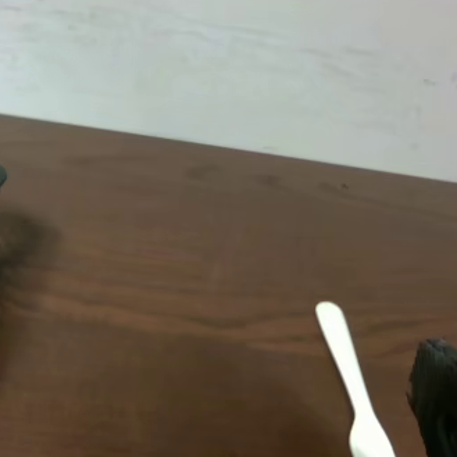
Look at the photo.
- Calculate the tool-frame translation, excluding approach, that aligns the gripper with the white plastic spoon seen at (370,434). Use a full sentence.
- The sideways and vertical offset from the gripper's axis to the white plastic spoon seen at (370,434) is 10.4 centimeters to the right and 16.8 centimeters down.
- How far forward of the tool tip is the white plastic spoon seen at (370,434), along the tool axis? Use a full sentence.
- Depth-wise, along the approach, the white plastic spoon seen at (370,434) lies in front of the fingers by 11.8 centimeters.
